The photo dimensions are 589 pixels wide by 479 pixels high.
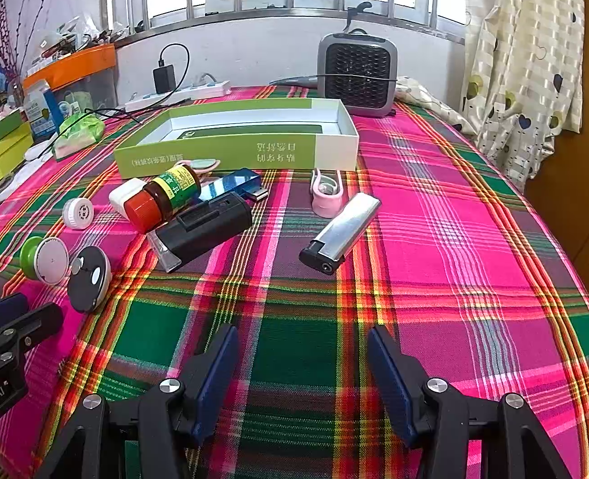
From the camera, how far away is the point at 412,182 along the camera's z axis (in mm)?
233

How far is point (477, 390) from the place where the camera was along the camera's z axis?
9.4 centimetres

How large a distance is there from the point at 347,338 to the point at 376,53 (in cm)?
38.0

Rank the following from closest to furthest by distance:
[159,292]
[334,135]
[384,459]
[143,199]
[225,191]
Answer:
[384,459], [159,292], [143,199], [225,191], [334,135]

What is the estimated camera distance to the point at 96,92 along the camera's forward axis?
543 millimetres

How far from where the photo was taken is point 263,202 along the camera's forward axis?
20.8 cm

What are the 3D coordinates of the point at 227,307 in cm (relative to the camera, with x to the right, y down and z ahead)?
(-3.4, 3.4, 13.5)

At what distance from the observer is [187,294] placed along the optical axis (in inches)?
5.56

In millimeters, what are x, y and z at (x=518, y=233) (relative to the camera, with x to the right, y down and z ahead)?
(192, -9, 182)

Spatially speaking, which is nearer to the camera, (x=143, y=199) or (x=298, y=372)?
(x=298, y=372)

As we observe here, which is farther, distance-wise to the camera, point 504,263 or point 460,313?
point 504,263

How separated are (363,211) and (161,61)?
618 mm

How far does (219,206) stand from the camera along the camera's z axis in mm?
170

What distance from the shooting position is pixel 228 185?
200 mm

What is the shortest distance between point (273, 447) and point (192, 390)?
0.140 ft

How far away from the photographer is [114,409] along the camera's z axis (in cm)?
6.1

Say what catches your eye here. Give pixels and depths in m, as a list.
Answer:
- pink clip (325, 195): 0.182 m
- black stamp-like case (208, 229): 0.159 m
- worktop (461, 247): 0.169 m
- silver lighter (341, 234): 0.164 m

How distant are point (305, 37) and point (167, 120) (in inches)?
20.08
